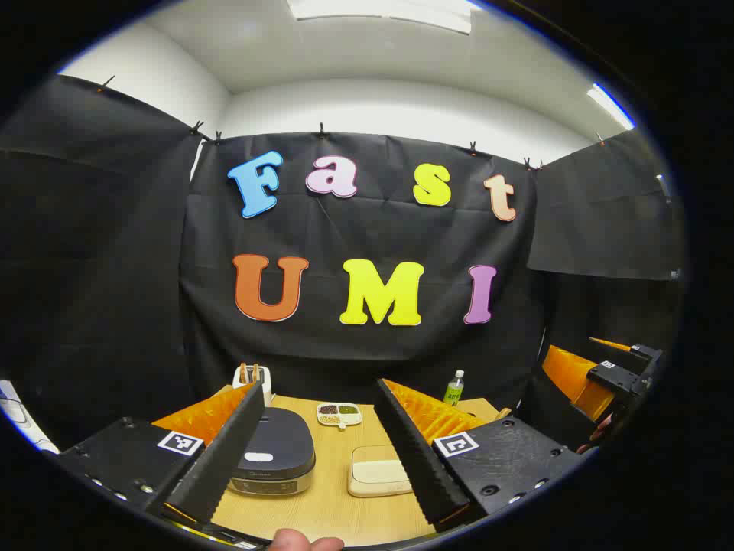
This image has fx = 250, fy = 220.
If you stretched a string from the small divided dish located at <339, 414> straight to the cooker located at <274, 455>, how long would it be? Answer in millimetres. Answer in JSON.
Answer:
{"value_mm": 429}
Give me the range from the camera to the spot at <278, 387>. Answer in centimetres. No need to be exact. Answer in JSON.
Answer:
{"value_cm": 84}
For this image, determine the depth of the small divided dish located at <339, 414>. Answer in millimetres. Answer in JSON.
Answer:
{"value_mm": 672}
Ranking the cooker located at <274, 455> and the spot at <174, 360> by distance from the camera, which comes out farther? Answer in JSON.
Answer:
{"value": "spot at <174, 360>"}
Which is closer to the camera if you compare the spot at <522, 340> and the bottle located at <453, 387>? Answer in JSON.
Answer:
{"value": "bottle located at <453, 387>"}
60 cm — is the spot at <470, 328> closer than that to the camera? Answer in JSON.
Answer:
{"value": false}
